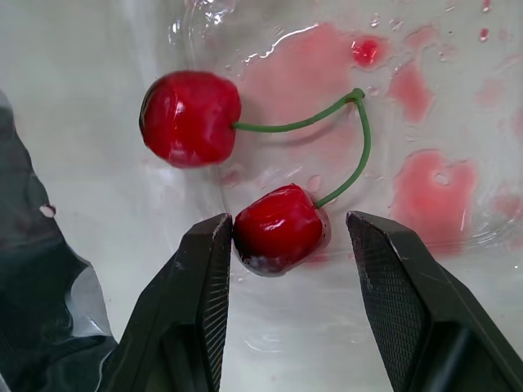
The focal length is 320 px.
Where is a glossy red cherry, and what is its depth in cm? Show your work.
Location: (191, 108)
Edges: (179, 166), (199, 72)
Size in the image = √((199 − 179)² + (166 − 72)²) = 96 px
Real size ≈ 2.8 cm
Distance = focal length × real size / size in the image = 320 × 2.8 / 96 = 9.3 cm
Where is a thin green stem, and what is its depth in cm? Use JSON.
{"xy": [356, 93], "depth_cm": 10.0}
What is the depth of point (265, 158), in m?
0.11
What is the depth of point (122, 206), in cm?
13.0
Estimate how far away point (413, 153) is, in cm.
10.1
